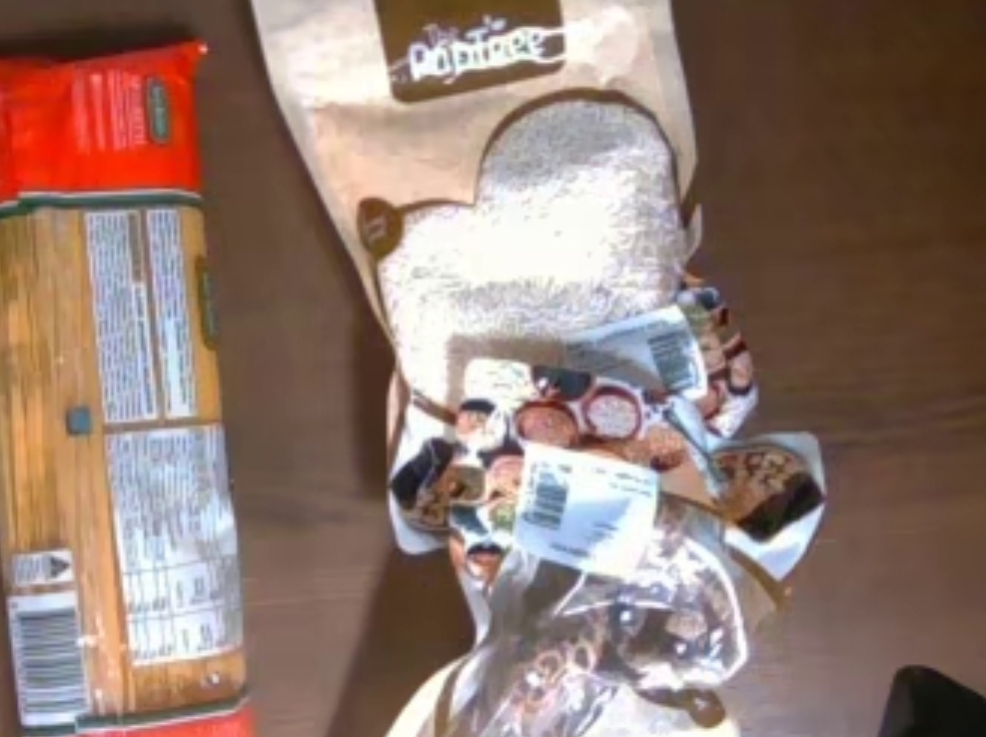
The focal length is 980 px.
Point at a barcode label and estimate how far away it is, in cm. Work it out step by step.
Location: (46, 654)
Edge pixels: (41, 597), (55, 722)
Span in the image = √((55 − 41)² + (722 − 597)²) = 126 px
True span ≈ 4.3 cm
Depth = focal length × true span ÷ span in the image = 980 × 4.3 ÷ 126 = 33.4 cm
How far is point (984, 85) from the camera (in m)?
0.42
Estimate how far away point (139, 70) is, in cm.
34.8
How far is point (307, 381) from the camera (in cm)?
37.9
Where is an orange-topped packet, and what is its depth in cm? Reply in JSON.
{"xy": [73, 133], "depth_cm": 34.0}
